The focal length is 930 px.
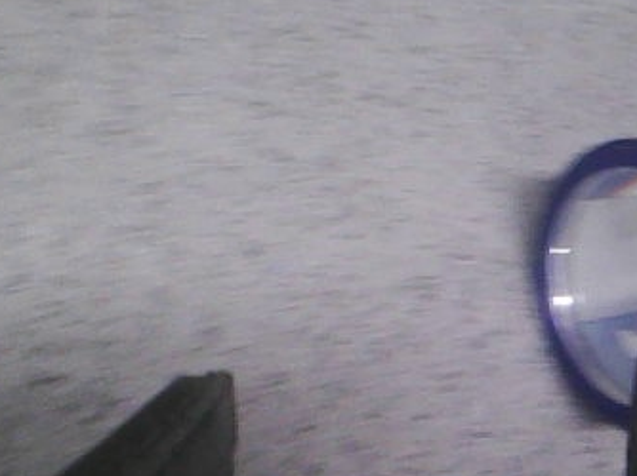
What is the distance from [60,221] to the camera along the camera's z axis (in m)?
0.238

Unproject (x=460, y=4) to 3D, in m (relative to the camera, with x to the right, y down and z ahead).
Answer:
(0.048, -0.080, 0.315)

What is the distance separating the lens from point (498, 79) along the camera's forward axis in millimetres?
307

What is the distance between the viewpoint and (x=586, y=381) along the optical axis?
0.859ft

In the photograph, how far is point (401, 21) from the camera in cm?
30.3

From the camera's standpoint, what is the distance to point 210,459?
0.109m

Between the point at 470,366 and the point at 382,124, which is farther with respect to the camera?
the point at 382,124

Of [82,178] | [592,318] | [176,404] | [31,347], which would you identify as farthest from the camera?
[592,318]

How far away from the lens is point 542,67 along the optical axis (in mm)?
317

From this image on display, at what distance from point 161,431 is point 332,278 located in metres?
0.157

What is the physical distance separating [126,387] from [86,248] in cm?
3.6

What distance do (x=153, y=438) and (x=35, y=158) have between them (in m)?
0.158

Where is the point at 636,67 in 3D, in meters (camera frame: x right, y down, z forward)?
(0.117, -0.063, 0.333)

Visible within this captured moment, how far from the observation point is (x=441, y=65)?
30.1 cm

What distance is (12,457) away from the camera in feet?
0.703

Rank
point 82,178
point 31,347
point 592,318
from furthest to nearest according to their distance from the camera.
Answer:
point 592,318 → point 82,178 → point 31,347

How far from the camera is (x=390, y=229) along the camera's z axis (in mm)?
270

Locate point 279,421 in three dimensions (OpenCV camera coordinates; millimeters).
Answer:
(-9, 46, 237)

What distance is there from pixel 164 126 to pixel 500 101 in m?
0.112

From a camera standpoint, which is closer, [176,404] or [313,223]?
[176,404]

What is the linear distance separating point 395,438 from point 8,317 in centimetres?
9.8

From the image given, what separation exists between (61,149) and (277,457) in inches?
3.72
